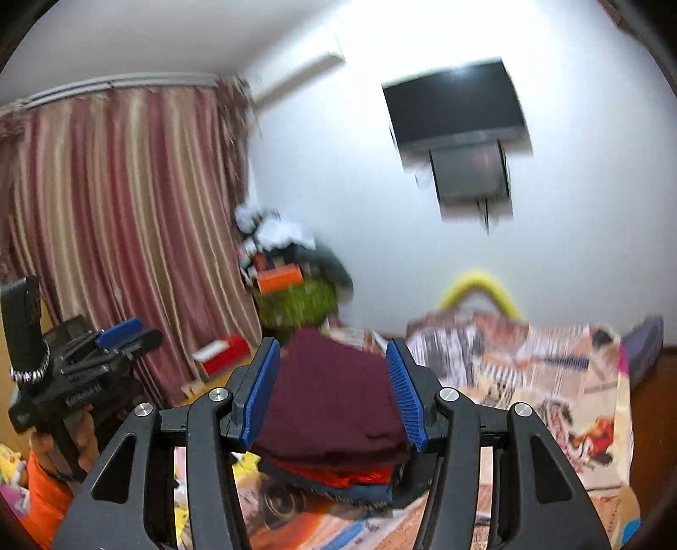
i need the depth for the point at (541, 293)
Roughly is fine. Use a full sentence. The point at (541, 293) is at a depth of 1.1 metres.
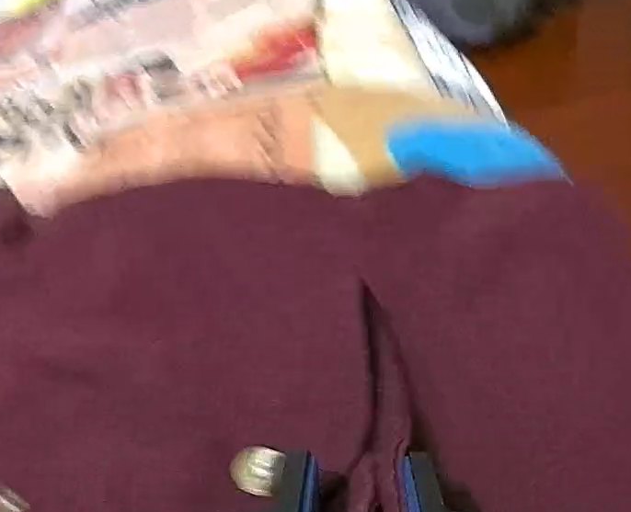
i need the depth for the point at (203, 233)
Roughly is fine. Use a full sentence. The point at (203, 233) is at a depth of 0.2 metres.
